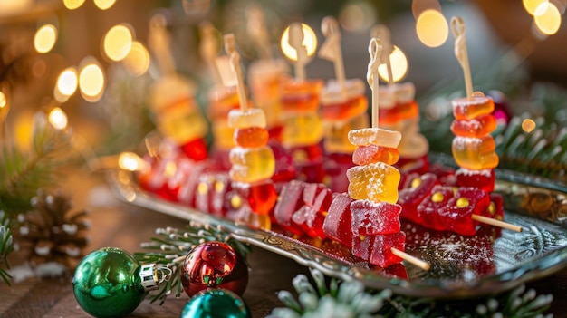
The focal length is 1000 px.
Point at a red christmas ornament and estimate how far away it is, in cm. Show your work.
Location: (214, 269)
Opposite edges: (181, 268), (247, 269)
Span in the image = √((247 − 181)² + (269 − 268)²) = 66 px
Physical span ≈ 3.4 cm
Distance from the camera = focal length × physical span ÷ span in the image = 1000 × 3.4 ÷ 66 = 51.5 cm
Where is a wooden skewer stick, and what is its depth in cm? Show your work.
Location: (373, 75)
Opposite edges: (374, 37), (374, 127)
Span in the image = 127 − 37 = 90 px
Physical span ≈ 4.7 cm
Distance from the camera = focal length × physical span ÷ span in the image = 1000 × 4.7 ÷ 90 = 52.2 cm
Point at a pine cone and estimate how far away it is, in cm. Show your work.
Location: (52, 231)
Opposite edges: (33, 197), (73, 267)
Span in the image = √((73 − 33)² + (267 − 197)²) = 81 px
Physical span ≈ 5.0 cm
Distance from the camera = focal length × physical span ÷ span in the image = 1000 × 5.0 ÷ 81 = 61.7 cm
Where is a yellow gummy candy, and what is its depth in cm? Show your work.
Location: (374, 182)
Opposite edges: (349, 180), (398, 184)
Span in the image = √((398 − 349)² + (184 − 180)²) = 49 px
Physical span ≈ 2.5 cm
Distance from the camera = focal length × physical span ÷ span in the image = 1000 × 2.5 ÷ 49 = 51.0 cm
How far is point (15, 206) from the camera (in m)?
0.640
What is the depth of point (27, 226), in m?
0.609
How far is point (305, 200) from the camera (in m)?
0.566
